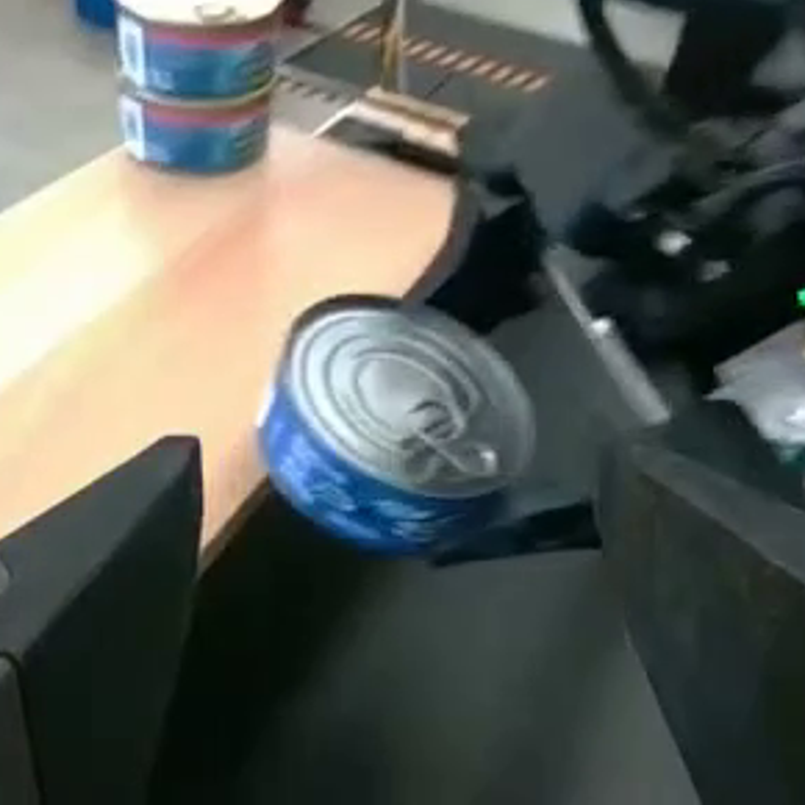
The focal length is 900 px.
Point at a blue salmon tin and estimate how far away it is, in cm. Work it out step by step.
Location: (398, 426)
Edges: (272, 380), (516, 474)
Apparent span = √((516 − 272)² + (474 − 380)²) = 261 px
Actual span ≈ 8.0 cm
Depth = focal length × actual span / apparent span = 900 × 8.0 / 261 = 27.6 cm
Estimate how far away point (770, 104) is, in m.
0.90
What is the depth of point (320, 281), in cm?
41.3
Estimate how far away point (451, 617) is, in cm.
45.0
